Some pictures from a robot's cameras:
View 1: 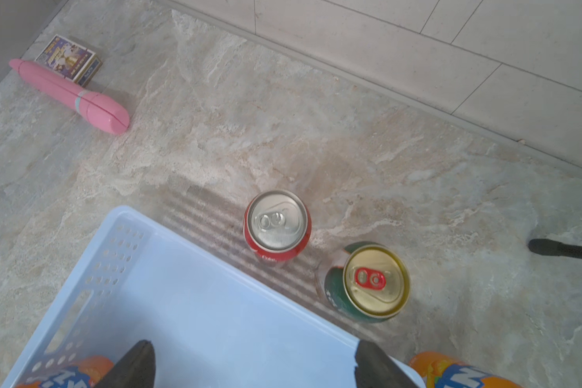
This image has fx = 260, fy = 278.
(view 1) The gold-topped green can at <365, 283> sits 15.5 centimetres from the gripper's fingertips.
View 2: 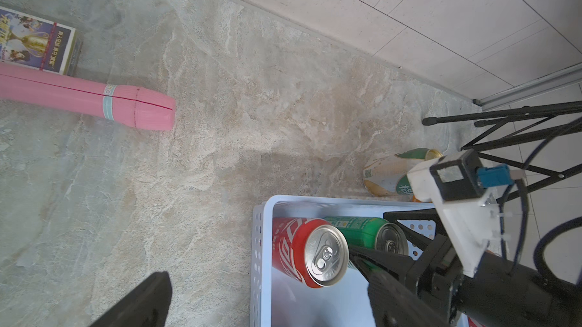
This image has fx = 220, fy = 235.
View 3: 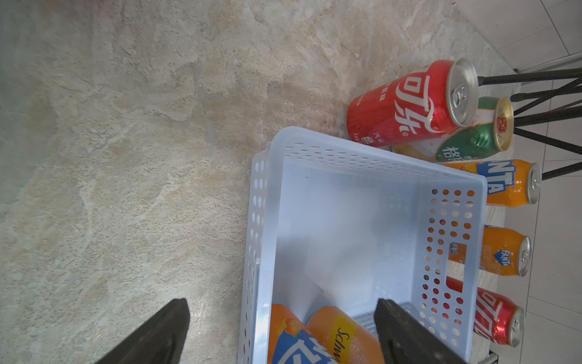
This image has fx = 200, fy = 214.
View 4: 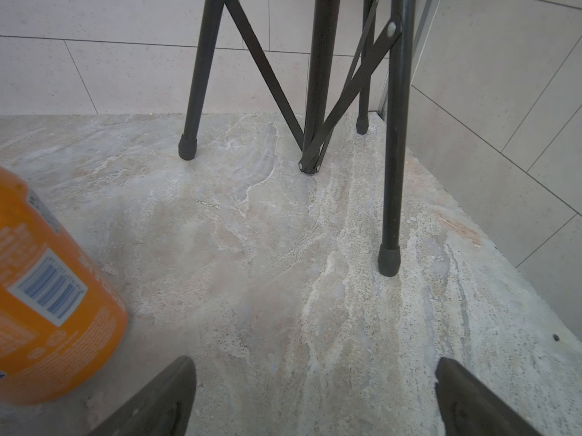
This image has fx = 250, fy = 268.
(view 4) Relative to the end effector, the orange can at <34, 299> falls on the left.
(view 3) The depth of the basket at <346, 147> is 15.9 centimetres.
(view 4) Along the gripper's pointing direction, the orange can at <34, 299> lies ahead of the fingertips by 1.7 centimetres.
